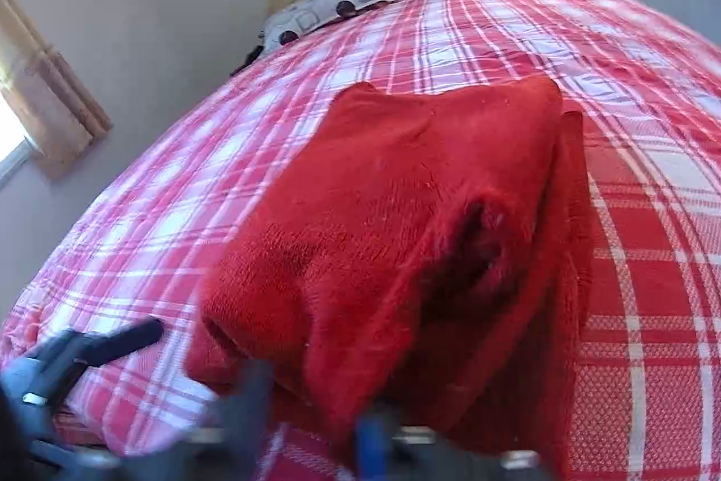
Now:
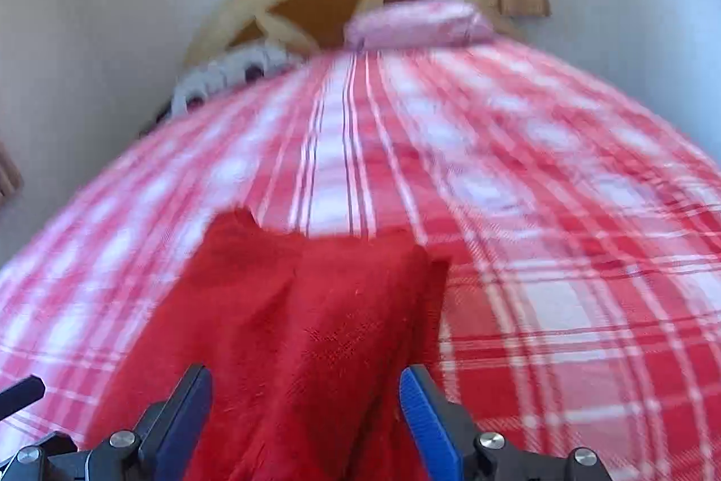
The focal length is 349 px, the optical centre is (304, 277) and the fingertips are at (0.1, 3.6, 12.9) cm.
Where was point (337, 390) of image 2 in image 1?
[514, 162]
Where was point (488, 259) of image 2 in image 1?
[613, 131]
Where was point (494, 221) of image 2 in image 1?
[611, 107]
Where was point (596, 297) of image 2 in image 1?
[711, 171]
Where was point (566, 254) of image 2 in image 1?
[679, 137]
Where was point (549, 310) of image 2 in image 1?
[676, 173]
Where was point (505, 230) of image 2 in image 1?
[622, 114]
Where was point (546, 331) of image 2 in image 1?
[677, 187]
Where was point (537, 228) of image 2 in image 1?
[651, 115]
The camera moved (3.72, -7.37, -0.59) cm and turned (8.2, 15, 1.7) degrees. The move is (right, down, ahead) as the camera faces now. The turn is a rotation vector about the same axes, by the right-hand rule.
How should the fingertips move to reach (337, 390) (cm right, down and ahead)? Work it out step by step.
Same point in image 1: (514, 162)
Lens distortion: too large to triangulate
Depth by eye ≈ 14.7 cm
Right of the camera ≈ 1.4 cm
Down from the camera ≈ 5.0 cm
Offset = (right, down, depth) − fingertips = (1.4, 5.0, 14.7) − (0.1, 3.6, 12.9) = (1.3, 1.4, 1.8) cm
Between the fingers? maybe
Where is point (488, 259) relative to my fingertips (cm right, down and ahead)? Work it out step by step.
Same point in image 1: (613, 131)
Lens distortion: too large to triangulate
Depth by eye ≈ 23.7 cm
Right of the camera ≈ 13.9 cm
Down from the camera ≈ -1.4 cm
Offset = (right, down, depth) − fingertips = (13.9, -1.4, 23.7) − (0.1, 3.6, 12.9) = (13.8, -5.0, 10.8) cm
Between the fingers? no
